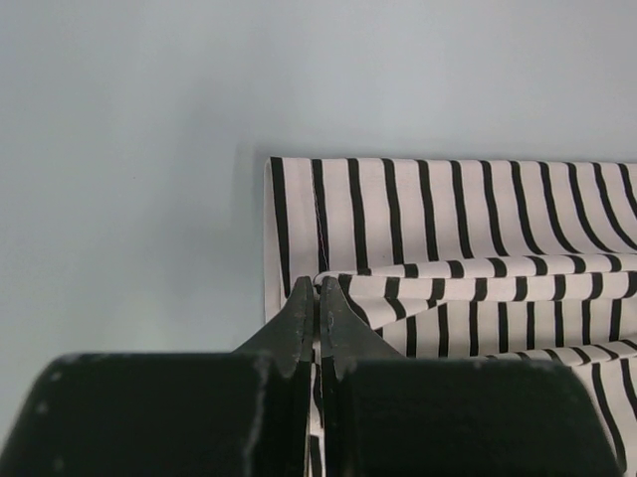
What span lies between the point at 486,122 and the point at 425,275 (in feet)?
0.316

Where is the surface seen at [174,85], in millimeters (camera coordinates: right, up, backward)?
(-68, 73, -183)

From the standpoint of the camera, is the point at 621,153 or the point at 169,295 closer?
the point at 169,295

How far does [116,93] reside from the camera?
7.03 inches

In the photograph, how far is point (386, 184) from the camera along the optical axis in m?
0.188

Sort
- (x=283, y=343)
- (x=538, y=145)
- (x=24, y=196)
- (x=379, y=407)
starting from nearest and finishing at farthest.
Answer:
(x=379, y=407), (x=283, y=343), (x=24, y=196), (x=538, y=145)

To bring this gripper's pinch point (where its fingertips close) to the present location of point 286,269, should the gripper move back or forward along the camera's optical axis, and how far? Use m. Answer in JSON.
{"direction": "forward", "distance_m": 0.029}

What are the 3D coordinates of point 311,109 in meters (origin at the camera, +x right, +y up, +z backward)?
(-0.004, 0.065, -0.195)

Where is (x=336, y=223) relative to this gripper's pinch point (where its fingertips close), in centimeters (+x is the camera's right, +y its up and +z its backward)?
(1.0, 2.6, -3.3)

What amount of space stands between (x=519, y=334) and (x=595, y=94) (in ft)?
0.469

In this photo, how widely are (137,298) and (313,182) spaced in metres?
0.098

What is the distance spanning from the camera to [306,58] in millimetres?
194

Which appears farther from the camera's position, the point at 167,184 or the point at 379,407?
the point at 167,184

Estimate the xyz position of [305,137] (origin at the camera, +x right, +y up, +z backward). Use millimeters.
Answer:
(-7, 51, -194)

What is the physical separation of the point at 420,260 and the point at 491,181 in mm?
59

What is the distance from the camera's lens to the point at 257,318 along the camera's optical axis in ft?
0.625

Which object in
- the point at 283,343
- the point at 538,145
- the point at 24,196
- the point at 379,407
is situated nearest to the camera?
the point at 379,407

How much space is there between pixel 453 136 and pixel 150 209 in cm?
15.6

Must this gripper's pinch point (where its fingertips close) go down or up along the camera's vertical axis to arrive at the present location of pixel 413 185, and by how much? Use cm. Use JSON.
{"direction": "up", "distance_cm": 4.4}

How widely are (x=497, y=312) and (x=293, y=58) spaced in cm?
16.2

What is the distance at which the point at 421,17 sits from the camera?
0.204 metres

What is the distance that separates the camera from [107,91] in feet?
0.583

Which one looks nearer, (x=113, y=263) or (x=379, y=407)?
(x=379, y=407)

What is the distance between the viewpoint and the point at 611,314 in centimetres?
20.8

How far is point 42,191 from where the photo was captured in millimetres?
171

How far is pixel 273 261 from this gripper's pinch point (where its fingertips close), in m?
0.038

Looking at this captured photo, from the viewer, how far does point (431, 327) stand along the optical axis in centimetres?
18.7
